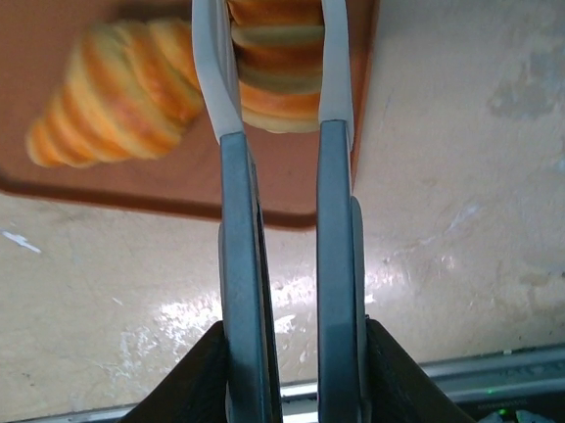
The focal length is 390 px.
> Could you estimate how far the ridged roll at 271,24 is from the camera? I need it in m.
0.136 m
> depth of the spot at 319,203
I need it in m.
0.090 m
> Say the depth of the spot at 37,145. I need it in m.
0.243 m
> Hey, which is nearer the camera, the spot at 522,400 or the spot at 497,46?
the spot at 497,46
